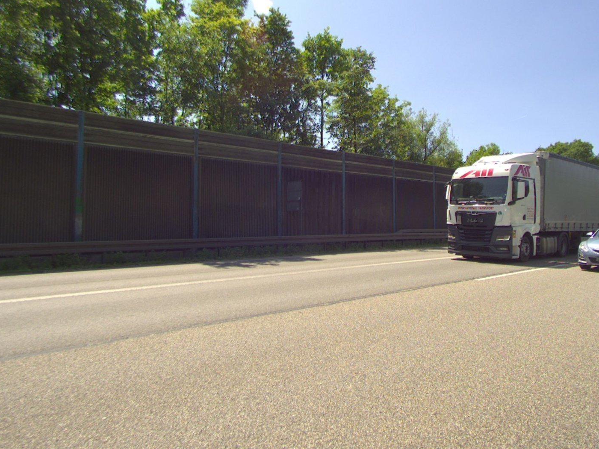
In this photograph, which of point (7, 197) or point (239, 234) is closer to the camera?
point (7, 197)

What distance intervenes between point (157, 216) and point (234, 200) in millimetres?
3225

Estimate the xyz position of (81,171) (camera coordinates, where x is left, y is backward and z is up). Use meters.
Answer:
(7.02, -13.81, 1.64)

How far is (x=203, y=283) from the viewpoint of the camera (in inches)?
374

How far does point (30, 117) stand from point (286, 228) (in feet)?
33.4

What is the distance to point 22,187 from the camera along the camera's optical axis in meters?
12.7

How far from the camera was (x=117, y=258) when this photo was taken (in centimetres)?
1375

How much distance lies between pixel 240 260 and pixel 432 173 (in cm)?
1600

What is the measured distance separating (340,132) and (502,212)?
50.2 feet

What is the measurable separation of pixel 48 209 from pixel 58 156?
1622 mm

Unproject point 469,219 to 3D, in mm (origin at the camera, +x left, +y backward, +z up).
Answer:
(-6172, -15260, 173)

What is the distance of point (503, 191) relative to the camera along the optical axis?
54.2ft

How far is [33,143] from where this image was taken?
1292 cm

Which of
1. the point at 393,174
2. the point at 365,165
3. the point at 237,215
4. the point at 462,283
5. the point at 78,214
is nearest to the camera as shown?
the point at 462,283

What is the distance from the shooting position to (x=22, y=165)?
12768 mm

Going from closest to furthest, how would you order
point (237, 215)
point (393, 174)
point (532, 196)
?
point (532, 196), point (237, 215), point (393, 174)

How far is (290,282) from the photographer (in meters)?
9.79

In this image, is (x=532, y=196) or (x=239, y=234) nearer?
(x=532, y=196)

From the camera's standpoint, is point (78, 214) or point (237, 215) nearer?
point (78, 214)

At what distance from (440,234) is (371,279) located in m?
15.2

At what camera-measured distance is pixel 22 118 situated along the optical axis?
12846 millimetres

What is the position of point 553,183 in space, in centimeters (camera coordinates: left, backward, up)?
(-979, -1613, 153)

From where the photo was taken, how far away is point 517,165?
1460 centimetres
